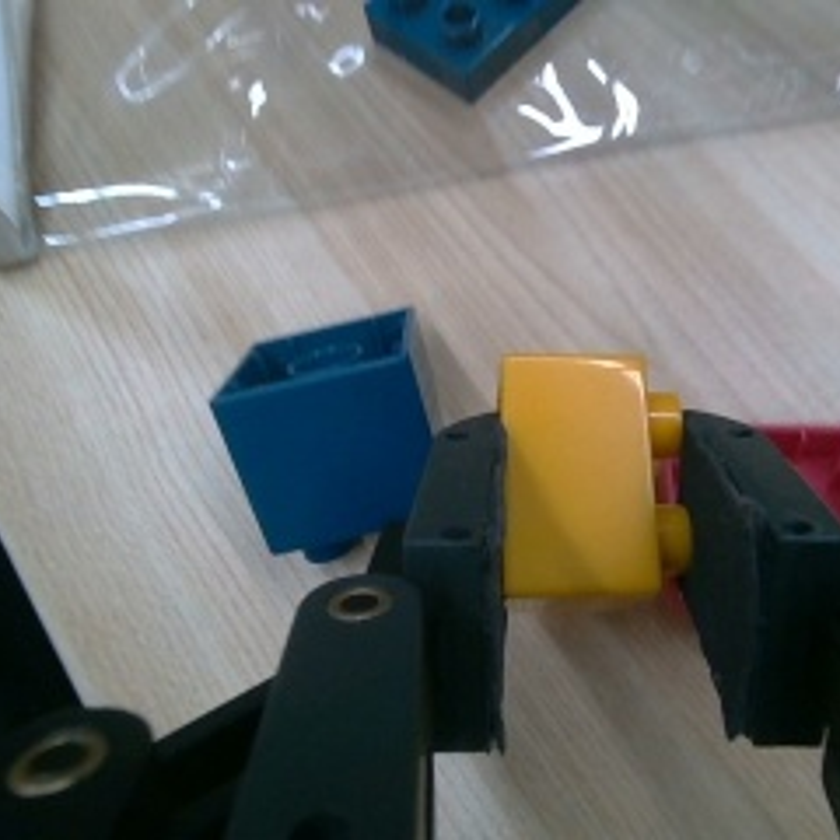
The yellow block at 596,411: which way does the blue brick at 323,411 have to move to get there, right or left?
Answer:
Right.
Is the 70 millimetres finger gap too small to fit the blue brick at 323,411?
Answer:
No.
